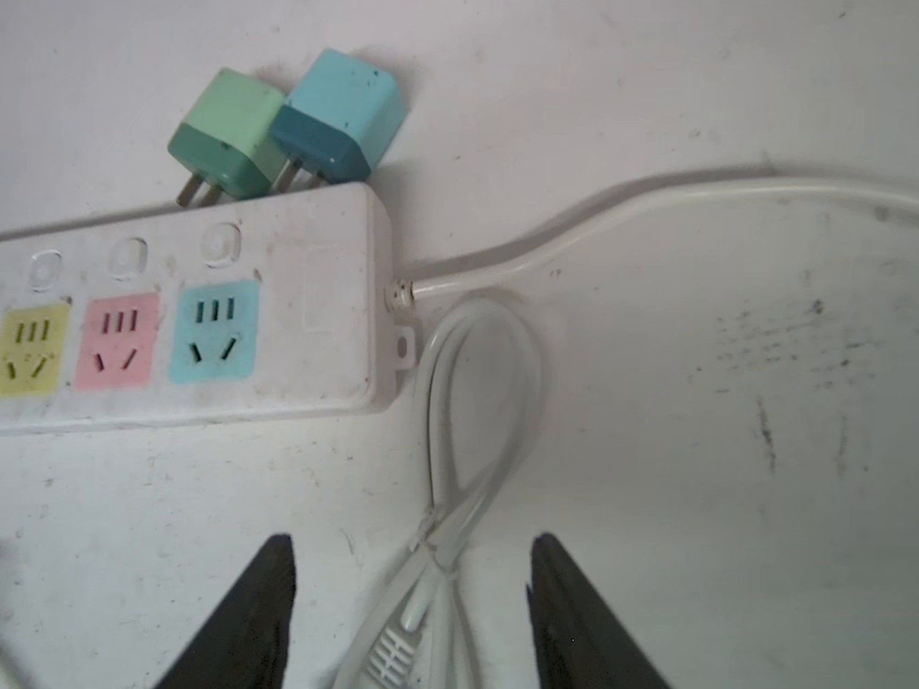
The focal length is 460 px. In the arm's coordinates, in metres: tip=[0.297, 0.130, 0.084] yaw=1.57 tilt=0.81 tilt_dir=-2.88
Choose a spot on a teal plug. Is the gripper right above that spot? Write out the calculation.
Teal plug: pixel (339, 119)
Where the gripper would land: (461, 513)
Gap right in the image ≈ -0.040 m
Gap up in the image ≈ 0.139 m
Image right, in the arm's axes = (cos(yaw), sin(yaw)) = (cos(1.57), sin(1.57)) = (0.001, 1.000)
Image up, in the arm's axes = (-sin(yaw), cos(yaw)) = (-1.000, 0.001)
Move = gap right · image right + gap up · image up = -0.040 · (0.001, 1.000) + 0.139 · (-1.000, 0.001) = (-0.139, -0.040) m
Target = tip + move = (0.297, 0.130) + (-0.139, -0.040) = (0.158, 0.090) m
Length of the move = √((-0.139)² + (-0.040)²) = 0.145 m
Lined up (within 0.02 m)? 0.145 ≥ 0.02, so no
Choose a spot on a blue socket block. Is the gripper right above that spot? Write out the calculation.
Blue socket block: pixel (216, 330)
Where the gripper would land: (461, 513)
Gap right in the image ≈ -0.083 m
Gap up in the image ≈ 0.059 m
Image right, in the arm's axes = (cos(yaw), sin(yaw)) = (cos(1.57), sin(1.57)) = (0.001, 1.000)
Image up, in the arm's axes = (-sin(yaw), cos(yaw)) = (-1.000, 0.001)
Move = gap right · image right + gap up · image up = -0.083 · (0.001, 1.000) + 0.059 · (-1.000, 0.001) = (-0.059, -0.083) m
Target = tip + move = (0.297, 0.130) + (-0.059, -0.083) = (0.238, 0.047) m
Length of the move = √((-0.059)² + (-0.083)²) = 0.102 m
Lined up (within 0.02 m)? 0.102 ≥ 0.02, so no
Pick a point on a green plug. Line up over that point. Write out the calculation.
Green plug: pixel (225, 144)
Where the gripper would land: (461, 513)
Gap right in the image ≈ -0.092 m
Gap up in the image ≈ 0.137 m
Image right, in the arm's axes = (cos(yaw), sin(yaw)) = (cos(1.57), sin(1.57)) = (0.001, 1.000)
Image up, in the arm's axes = (-sin(yaw), cos(yaw)) = (-1.000, 0.001)
Move = gap right · image right + gap up · image up = -0.092 · (0.001, 1.000) + 0.137 · (-1.000, 0.001) = (-0.137, -0.092) m
Target = tip + move = (0.297, 0.130) + (-0.137, -0.092) = (0.160, 0.038) m
Length of the move = √((-0.137)² + (-0.092)²) = 0.165 m
Lined up to begin with (within 0.02 m)? 0.165 ≥ 0.02, so no
